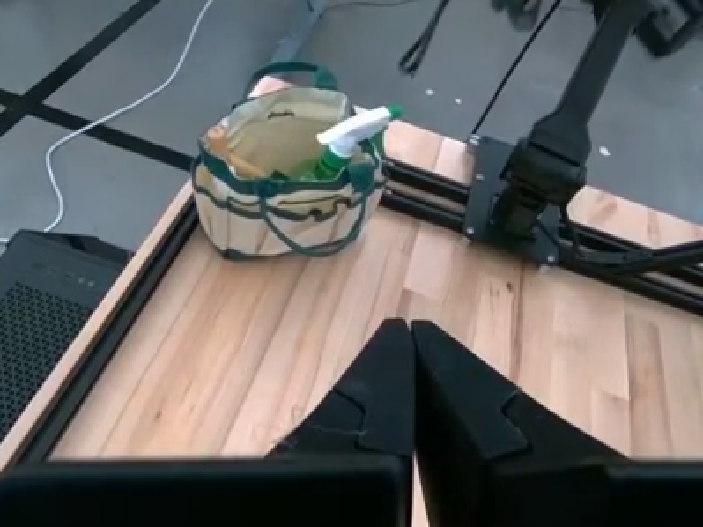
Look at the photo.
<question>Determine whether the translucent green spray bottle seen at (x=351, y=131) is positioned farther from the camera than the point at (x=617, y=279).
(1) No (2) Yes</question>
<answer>1</answer>
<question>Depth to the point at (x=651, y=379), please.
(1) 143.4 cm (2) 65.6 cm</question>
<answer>2</answer>
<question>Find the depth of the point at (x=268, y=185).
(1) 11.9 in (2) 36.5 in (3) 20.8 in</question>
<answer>3</answer>
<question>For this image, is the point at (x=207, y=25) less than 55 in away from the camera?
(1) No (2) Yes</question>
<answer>1</answer>
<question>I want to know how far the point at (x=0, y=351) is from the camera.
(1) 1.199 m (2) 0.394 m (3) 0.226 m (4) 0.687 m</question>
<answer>4</answer>
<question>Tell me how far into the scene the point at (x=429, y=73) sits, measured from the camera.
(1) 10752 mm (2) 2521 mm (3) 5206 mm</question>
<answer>2</answer>
